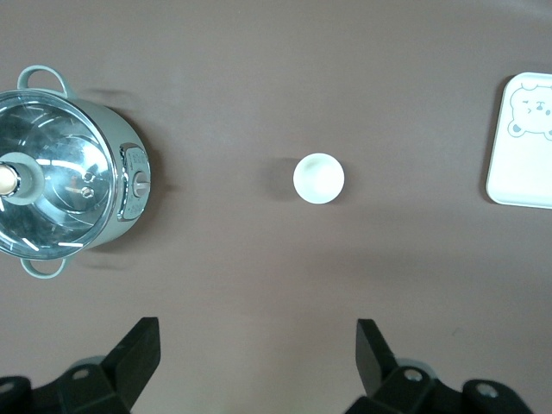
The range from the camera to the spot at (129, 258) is 62.3 centimetres.
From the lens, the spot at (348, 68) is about 56.4 centimetres away.
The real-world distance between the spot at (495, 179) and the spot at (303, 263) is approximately 36.6 centimetres.
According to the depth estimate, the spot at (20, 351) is 65.6 centimetres from the camera.
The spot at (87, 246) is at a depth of 48.7 centimetres.
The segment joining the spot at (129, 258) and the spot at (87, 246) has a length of 14.1 centimetres.
